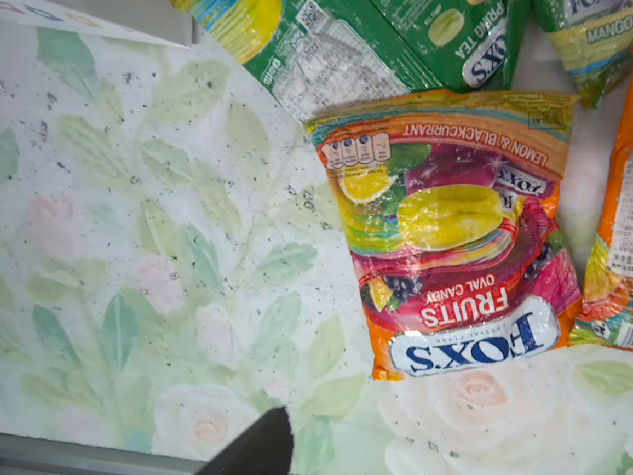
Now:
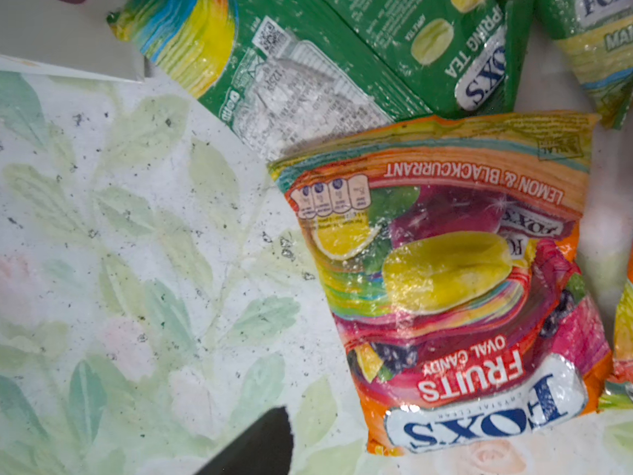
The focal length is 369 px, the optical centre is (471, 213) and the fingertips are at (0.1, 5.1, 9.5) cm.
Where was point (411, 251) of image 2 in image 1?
[422, 197]
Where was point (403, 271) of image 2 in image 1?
[414, 214]
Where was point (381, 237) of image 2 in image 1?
[398, 185]
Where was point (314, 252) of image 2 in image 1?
[339, 198]
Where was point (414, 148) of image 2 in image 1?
[427, 113]
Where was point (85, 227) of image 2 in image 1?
[128, 174]
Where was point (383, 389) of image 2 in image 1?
[390, 317]
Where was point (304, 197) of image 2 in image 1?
[334, 150]
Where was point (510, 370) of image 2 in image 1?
[497, 303]
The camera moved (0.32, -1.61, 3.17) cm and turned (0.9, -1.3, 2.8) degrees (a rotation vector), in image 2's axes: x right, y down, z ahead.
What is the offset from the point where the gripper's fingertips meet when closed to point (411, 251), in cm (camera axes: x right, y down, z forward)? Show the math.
Same point in image 1: (422, 197)
Lens distortion: small, but non-square pixels can throw off triangulation
Estimated depth ≈ 13.9 cm
Right of the camera = (x - centre x) * depth / focal length = (411 - 471) * 13.9 / 369 = -2.3 cm
Down from the camera = (y - centre y) * depth / focal length = (251 - 213) * 13.9 / 369 = 1.4 cm
From the fingertips = (right, down, depth) - fingertips = (-2.3, 1.4, 13.9) - (0.1, 5.1, 9.5) = (-2.4, -3.7, 4.4) cm
Would closing now pinch that exact spot? no
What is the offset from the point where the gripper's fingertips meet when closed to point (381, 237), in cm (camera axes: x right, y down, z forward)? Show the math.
Same point in image 1: (398, 185)
Lens distortion: small, but non-square pixels can throw off triangulation
Estimated depth ≈ 13.9 cm
Right of the camera = (x - centre x) * depth / focal length = (381 - 471) * 13.9 / 369 = -3.4 cm
Down from the camera = (y - centre y) * depth / focal length = (237 - 213) * 13.9 / 369 = 0.9 cm
From the fingertips = (right, down, depth) - fingertips = (-3.4, 0.9, 13.9) - (0.1, 5.1, 9.5) = (-3.5, -4.2, 4.4) cm
Would closing now pinch that exact spot? no
